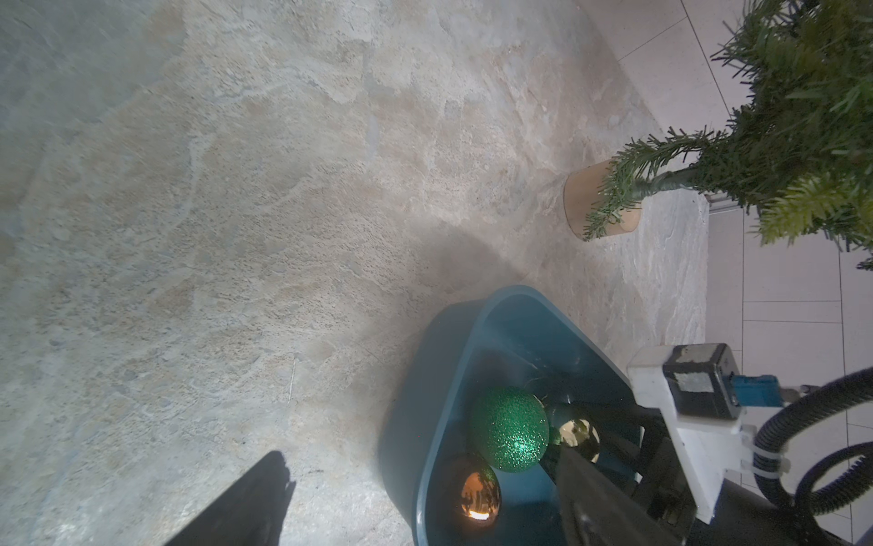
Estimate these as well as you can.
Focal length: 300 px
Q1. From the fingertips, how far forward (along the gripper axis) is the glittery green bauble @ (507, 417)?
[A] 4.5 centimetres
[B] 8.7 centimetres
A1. [B]

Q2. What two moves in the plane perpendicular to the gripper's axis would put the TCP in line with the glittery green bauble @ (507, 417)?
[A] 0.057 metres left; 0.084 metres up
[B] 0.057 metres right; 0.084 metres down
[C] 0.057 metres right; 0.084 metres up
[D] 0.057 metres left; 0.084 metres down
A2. [B]

